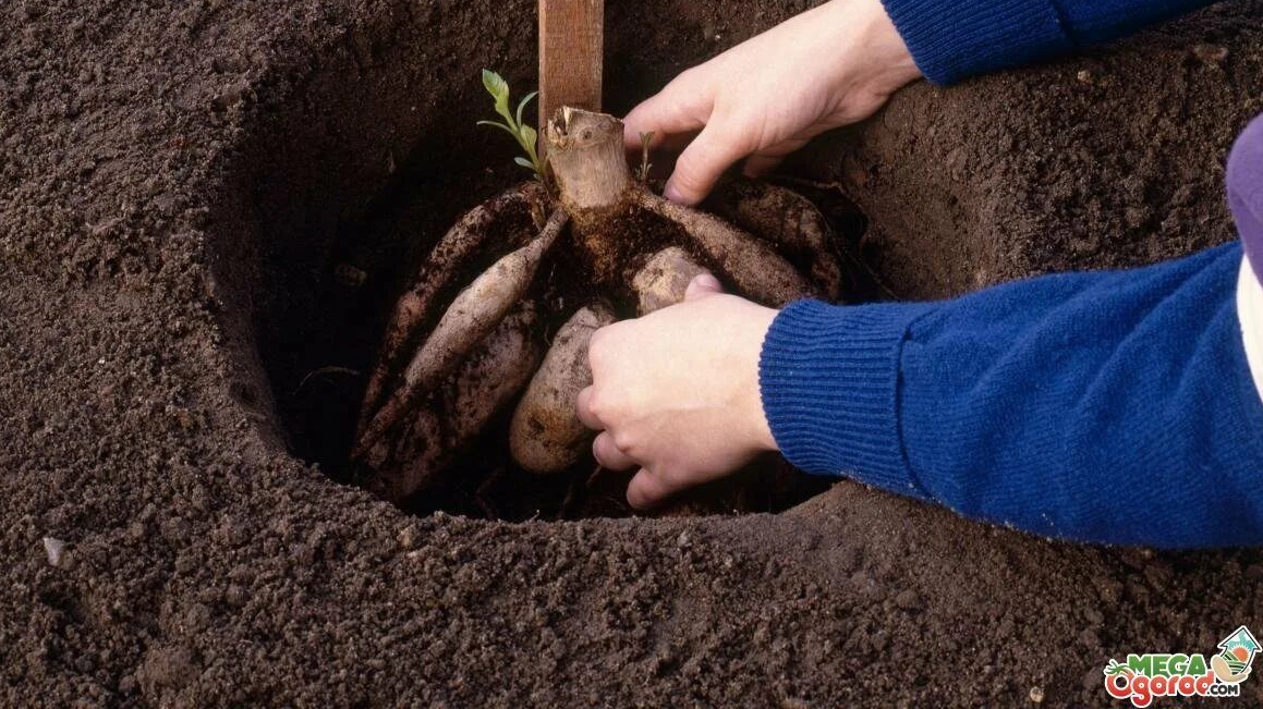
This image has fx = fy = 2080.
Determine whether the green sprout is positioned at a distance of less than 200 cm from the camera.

yes

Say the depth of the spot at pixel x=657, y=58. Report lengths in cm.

106.5

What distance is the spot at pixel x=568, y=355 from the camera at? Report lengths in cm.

97.5

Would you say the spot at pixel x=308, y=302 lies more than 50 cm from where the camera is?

yes

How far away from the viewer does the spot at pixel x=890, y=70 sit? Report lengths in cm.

97.3

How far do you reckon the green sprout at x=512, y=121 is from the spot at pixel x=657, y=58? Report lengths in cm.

11.2

